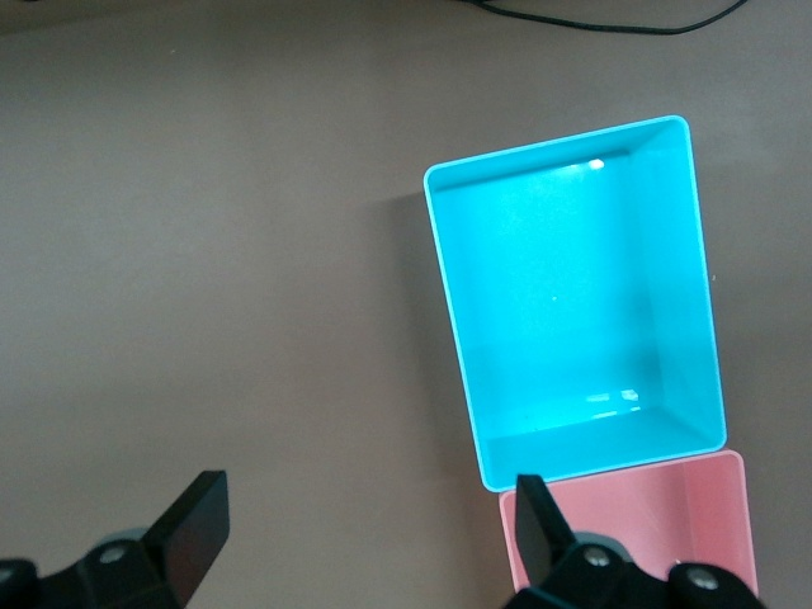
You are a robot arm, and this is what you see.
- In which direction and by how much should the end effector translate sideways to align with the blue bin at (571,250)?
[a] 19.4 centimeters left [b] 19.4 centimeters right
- b
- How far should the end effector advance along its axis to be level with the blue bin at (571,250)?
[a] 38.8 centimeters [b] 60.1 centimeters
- a
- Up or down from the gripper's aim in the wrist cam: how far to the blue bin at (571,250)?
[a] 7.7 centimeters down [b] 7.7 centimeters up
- b
